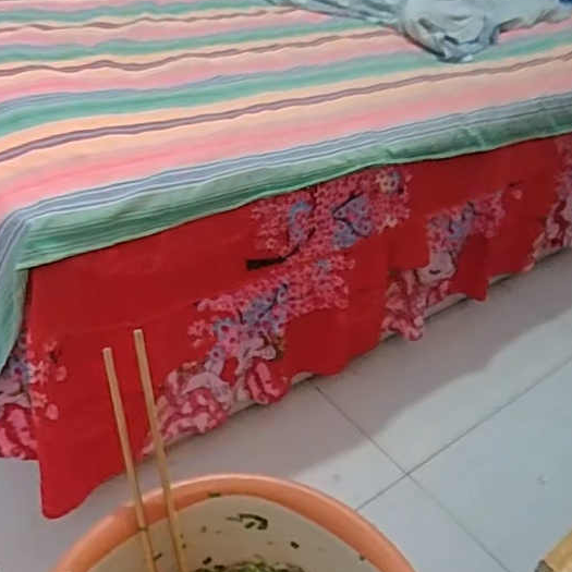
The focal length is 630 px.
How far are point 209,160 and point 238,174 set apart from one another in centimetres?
5.5

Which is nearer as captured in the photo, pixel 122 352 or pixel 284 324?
pixel 122 352

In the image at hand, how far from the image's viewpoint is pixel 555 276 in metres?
1.55

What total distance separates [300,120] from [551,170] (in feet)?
2.17

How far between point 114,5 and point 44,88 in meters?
0.54

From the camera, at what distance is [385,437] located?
113.1cm

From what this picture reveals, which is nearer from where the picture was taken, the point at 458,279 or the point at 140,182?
the point at 140,182

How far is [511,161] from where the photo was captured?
1.21 m

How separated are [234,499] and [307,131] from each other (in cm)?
60.4

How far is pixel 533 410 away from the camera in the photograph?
1.18 meters

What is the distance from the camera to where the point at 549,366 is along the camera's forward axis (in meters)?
1.29

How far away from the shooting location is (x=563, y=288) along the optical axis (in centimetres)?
155.4

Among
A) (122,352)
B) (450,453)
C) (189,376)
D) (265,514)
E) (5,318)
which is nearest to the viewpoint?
(265,514)

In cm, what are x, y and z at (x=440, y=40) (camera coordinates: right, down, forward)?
(32.0, -50.8, 128.2)

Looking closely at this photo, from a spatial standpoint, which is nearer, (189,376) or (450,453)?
(189,376)

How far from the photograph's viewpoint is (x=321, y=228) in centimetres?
96.1

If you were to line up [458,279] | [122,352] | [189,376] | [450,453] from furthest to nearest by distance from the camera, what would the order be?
[458,279] → [450,453] → [189,376] → [122,352]

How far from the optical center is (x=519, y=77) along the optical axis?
1.25 m

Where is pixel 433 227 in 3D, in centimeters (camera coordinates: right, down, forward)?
(26.8, -10.8, 114.6)

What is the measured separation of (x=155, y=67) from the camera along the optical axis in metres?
1.05

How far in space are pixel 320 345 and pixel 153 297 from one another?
1.169ft

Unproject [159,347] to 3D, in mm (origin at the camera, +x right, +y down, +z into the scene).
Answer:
(-173, 83, 857)

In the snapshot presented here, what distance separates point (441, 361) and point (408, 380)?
0.13 meters
